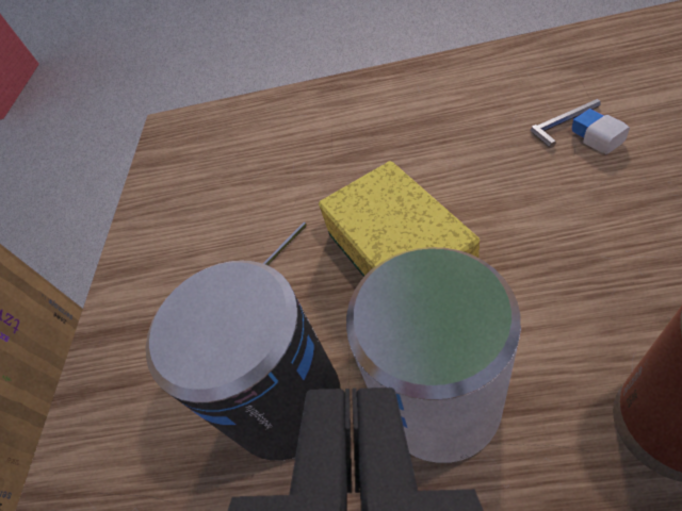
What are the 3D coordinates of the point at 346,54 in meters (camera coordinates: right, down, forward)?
(0.032, -1.031, 2.359)

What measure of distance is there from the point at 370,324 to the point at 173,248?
266 millimetres

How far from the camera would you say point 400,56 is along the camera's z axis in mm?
2249

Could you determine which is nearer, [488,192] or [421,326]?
[421,326]

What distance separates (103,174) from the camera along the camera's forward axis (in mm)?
2153

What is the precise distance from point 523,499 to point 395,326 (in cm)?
13.2

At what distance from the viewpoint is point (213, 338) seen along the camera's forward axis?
209 mm

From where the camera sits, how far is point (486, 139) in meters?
0.408

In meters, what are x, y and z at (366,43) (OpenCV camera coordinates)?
(0.132, -1.107, 2.391)

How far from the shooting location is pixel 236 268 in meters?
0.231

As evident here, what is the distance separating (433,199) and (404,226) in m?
0.031

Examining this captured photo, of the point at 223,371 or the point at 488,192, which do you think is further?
the point at 488,192

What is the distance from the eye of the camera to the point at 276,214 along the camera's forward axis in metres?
0.406

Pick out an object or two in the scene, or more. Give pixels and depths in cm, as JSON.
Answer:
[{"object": "plug", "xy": [600, 131], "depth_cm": 36.2}, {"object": "hex key", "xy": [559, 120], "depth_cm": 39.7}, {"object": "can", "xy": [438, 346], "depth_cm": 18.4}, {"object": "sponge", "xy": [390, 219], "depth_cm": 32.2}]

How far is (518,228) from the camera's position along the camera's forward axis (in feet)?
1.129

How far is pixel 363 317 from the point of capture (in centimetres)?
19.9

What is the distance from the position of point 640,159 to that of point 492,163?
0.369 feet
